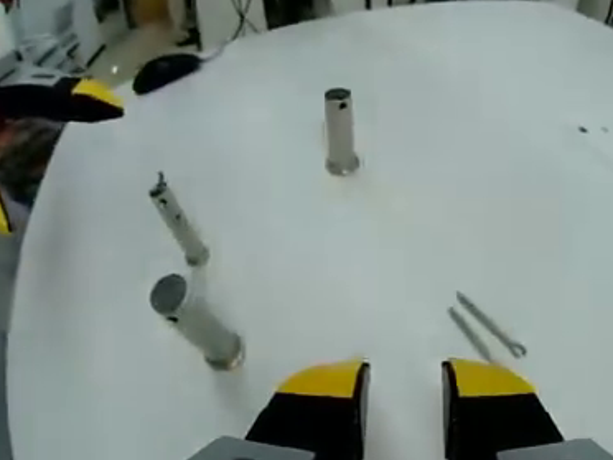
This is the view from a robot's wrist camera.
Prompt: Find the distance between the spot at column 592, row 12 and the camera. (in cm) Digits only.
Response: 208.6

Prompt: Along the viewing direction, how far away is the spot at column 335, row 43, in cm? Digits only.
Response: 45.8

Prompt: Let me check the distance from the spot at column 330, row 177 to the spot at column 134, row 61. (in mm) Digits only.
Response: 3693

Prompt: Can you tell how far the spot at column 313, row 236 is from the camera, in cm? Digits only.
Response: 22.9

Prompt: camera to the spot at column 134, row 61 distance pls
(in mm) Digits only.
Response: 3002

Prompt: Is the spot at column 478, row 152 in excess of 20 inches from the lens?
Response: no

